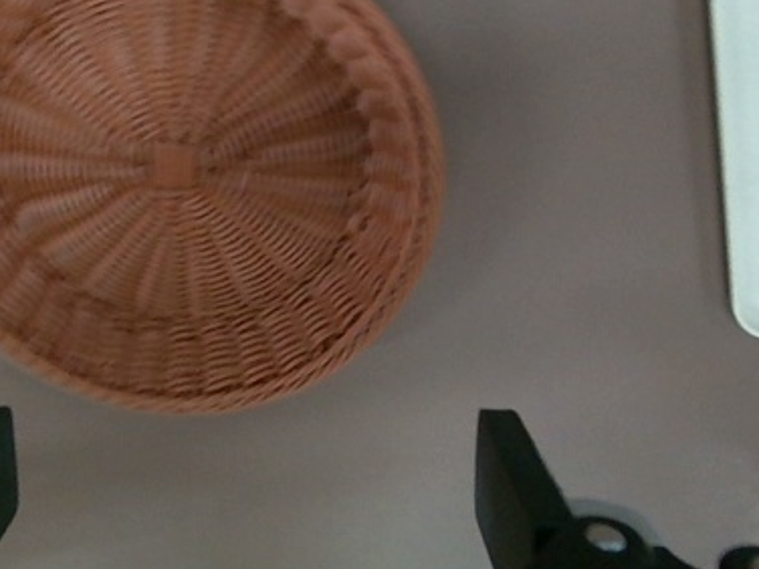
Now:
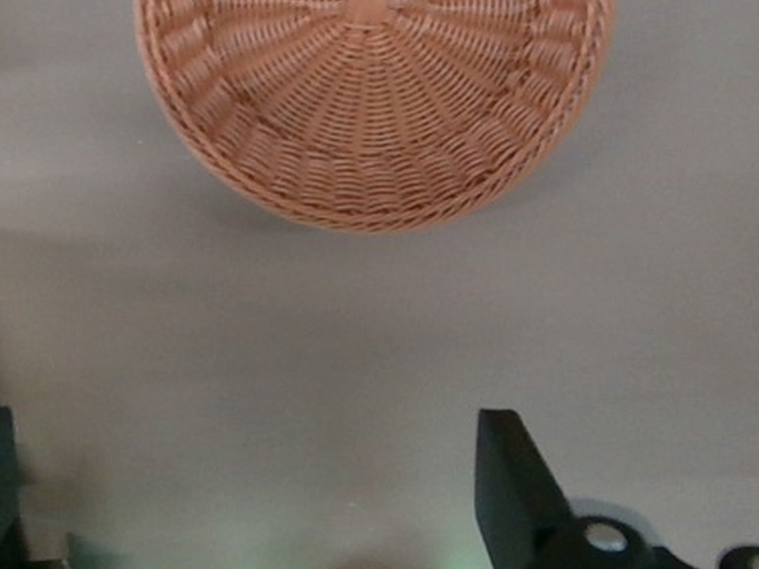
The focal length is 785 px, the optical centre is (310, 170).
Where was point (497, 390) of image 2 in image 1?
[395, 522]
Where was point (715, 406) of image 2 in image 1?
[627, 511]
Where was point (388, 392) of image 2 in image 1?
[280, 537]
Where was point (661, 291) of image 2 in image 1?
[553, 409]
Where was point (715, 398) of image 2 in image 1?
[626, 503]
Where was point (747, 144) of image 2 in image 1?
[624, 254]
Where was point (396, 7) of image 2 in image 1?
[207, 166]
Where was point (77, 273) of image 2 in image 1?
out of view
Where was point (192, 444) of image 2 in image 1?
out of view
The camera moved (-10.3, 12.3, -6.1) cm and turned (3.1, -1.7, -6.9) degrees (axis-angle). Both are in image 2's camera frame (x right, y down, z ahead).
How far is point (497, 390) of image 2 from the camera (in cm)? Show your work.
Match in image 1: (395, 522)
Lens distortion: small
With the camera's turn undone = (395, 522) rotated by (-3.1, 1.7, 6.9) degrees = (374, 585)
Disparity in y = 585 - 390 = 195 px
Pixels from centre = 585 - 170 = 415 px
Depth = (focal length * move down - pixels from centre * move ahead) / disparity = (785 * 12.3 - 415 * (-6.1)) / 195 = (9655.5 - (-2531.5)) / 195 = 12187 / 195 = 62.5 cm
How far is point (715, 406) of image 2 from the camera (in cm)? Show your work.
Match in image 1: (627, 511)
Lens distortion: small
With the camera's turn undone = (627, 511) rotated by (-3.1, 1.7, 6.9) degrees = (616, 606)
Disparity in y = 606 - 406 = 200 px
Pixels from centre = 606 - 170 = 436 px
Depth = (focal length * move down - pixels from centre * move ahead) / disparity = (785 * 12.3 - 436 * (-6.1)) / 200 = (9655.5 - (-2659.6)) / 200 = 12315.1 / 200 = 61.6 cm
